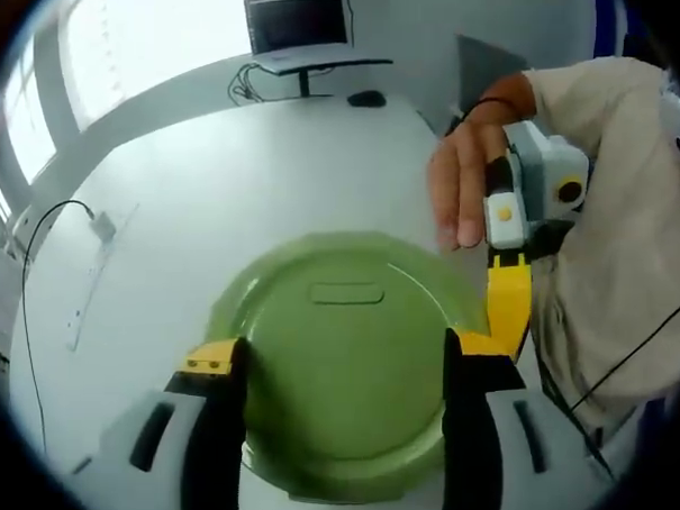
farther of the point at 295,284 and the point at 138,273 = point at 138,273
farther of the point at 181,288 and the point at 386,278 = point at 181,288
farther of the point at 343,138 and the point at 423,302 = point at 343,138
